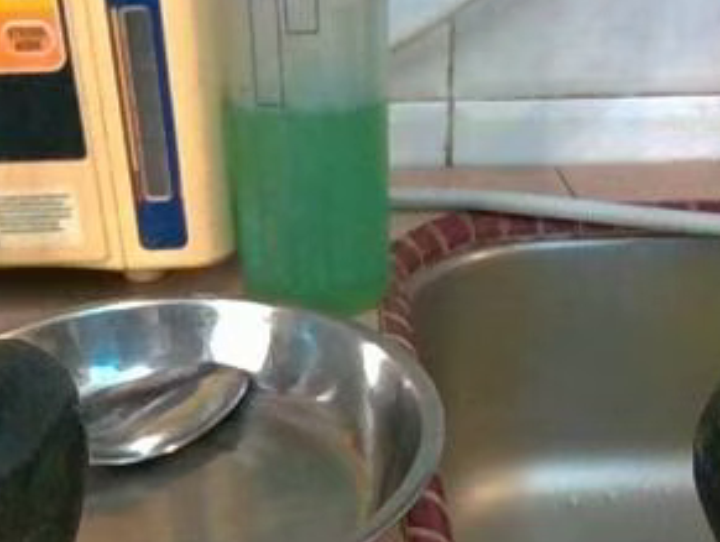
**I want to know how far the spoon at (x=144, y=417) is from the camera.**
Its depth is about 0.310 m.

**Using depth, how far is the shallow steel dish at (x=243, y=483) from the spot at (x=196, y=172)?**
Best guess: 0.128 m.

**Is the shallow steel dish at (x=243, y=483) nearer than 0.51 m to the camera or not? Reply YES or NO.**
YES

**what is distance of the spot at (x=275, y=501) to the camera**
It's about 0.284 m away.

